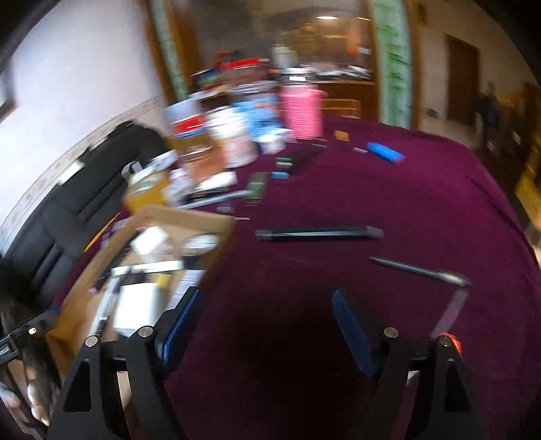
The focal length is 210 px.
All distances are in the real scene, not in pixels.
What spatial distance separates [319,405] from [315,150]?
1.438ft

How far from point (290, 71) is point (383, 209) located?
0.37 meters

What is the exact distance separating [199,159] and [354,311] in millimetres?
354

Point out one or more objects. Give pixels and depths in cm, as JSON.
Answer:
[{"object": "long bar", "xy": [320, 233], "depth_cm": 24.8}]

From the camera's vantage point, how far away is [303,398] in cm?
13.5

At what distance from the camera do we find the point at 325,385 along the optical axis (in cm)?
14.0

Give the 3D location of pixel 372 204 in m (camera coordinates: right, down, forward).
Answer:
(0.158, -0.044, 0.282)

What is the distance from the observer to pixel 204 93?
1119mm

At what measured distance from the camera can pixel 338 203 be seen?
0.30 metres

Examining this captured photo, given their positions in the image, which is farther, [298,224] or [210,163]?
[210,163]

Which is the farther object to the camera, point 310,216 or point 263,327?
point 310,216

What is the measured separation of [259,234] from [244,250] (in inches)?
1.09

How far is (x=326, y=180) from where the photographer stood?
342 mm

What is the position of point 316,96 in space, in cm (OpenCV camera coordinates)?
(11.7, -32.0, 39.8)

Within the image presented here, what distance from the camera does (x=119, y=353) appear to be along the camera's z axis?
58 millimetres

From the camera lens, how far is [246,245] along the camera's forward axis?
0.885 ft

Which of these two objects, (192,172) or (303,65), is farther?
(303,65)

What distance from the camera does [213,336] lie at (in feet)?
0.62
